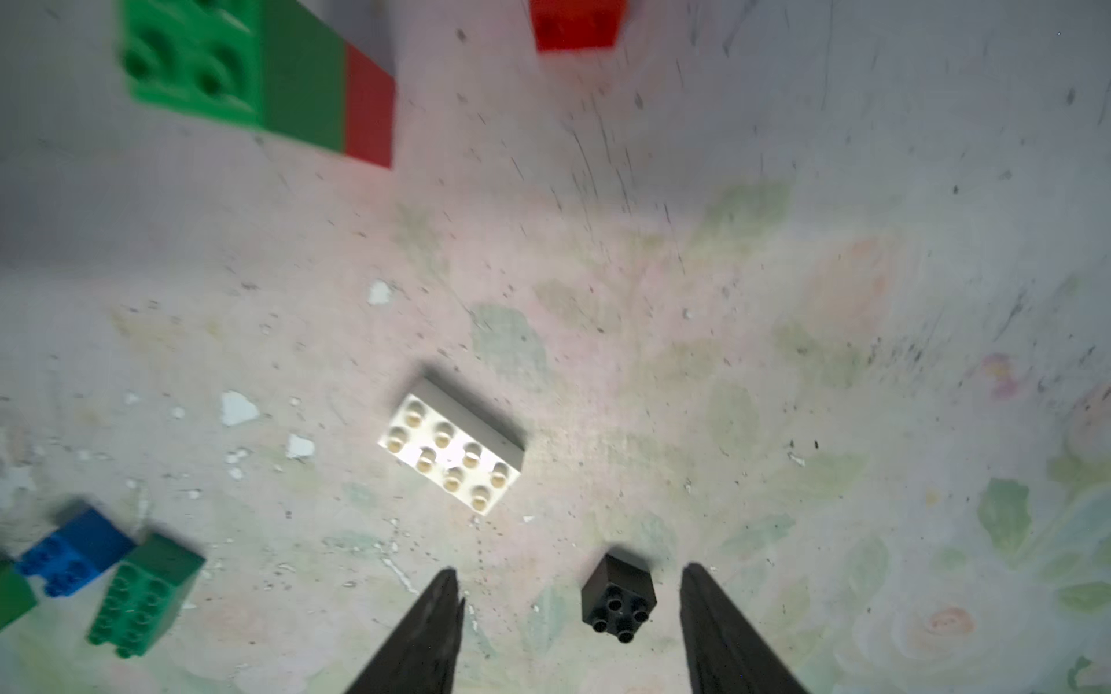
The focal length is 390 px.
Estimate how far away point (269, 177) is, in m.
0.18
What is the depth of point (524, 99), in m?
0.17
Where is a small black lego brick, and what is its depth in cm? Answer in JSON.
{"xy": [619, 596], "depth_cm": 21.5}
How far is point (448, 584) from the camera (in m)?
0.09
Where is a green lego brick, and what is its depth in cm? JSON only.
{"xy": [156, 574], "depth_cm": 21.7}
